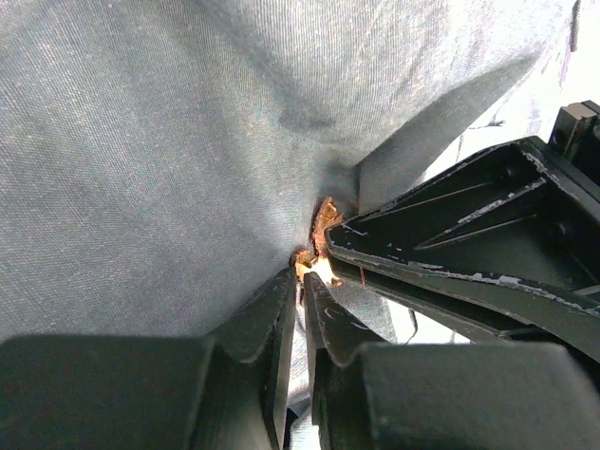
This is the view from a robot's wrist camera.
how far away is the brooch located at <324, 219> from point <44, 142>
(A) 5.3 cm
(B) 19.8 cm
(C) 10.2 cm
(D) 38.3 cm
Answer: C
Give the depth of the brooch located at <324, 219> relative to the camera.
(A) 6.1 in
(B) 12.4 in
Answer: A
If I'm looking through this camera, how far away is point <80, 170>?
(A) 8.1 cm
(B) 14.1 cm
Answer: A
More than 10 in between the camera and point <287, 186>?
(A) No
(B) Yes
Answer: A
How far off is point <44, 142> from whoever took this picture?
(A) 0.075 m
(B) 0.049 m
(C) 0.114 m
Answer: A
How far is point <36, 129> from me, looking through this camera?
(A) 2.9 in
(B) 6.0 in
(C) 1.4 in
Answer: A
